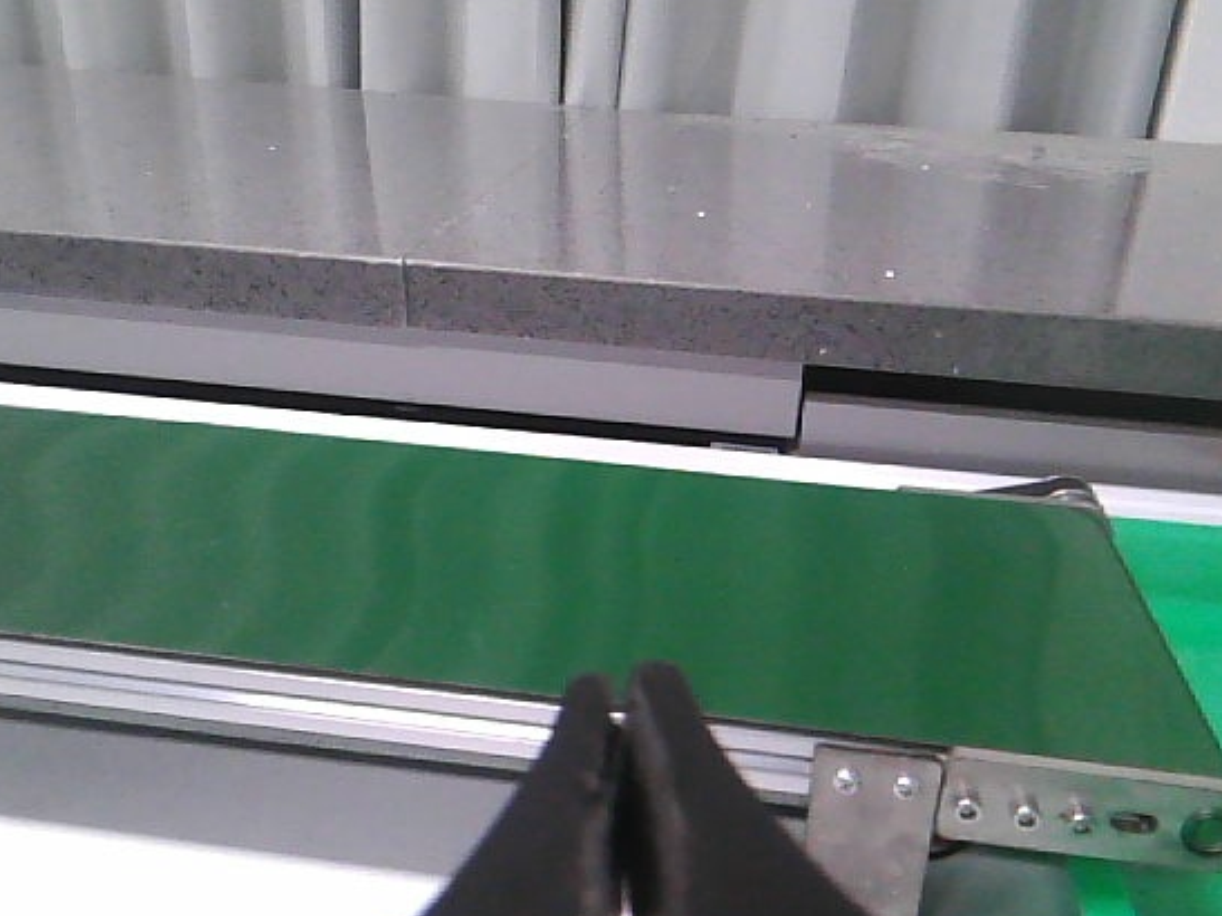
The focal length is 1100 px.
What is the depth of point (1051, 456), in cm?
60.4
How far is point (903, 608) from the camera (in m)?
0.355
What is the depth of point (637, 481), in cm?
42.8
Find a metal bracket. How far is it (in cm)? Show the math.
Position in the image: (872, 794)
Endpoints: (806, 830), (927, 850)
Apparent span = sqrt((927 - 806)^2 + (850 - 830)^2) = 123 px
True span: about 3.3 cm
Depth = focal length * true span / apparent span = 1100 * 3.3 / 123 = 29.5 cm
